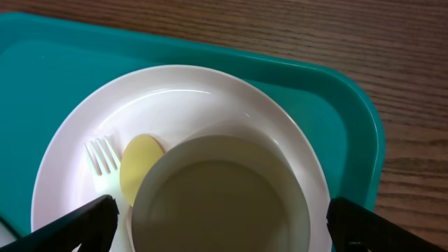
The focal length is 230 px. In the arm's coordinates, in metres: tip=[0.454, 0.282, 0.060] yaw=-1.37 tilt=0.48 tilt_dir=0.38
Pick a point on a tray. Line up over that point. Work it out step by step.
Tray: pixel (54, 50)
Going straight down, the gripper lands at: (221, 208)
Gap right in the picture: about -0.137 m
Gap up in the picture: about 0.095 m
Picture right, in the arm's axes = (cos(yaw), sin(yaw)) = (cos(-1.37), sin(-1.37)) = (0.199, -0.980)
Picture up, in the arm's axes = (-sin(yaw), cos(yaw)) = (0.980, 0.199)
Move = gap right * picture right + gap up * picture up = -0.137 * (0.199, -0.980) + 0.095 * (0.980, 0.199) = (0.066, 0.153) m
Target = tip + move = (0.454, 0.282) + (0.066, 0.153) = (0.520, 0.435) m
Length of the move = sqrt(0.066^2 + 0.153^2) = 0.167 m
Already lined up (within 0.02 m)? 0.167 >= 0.02, so no
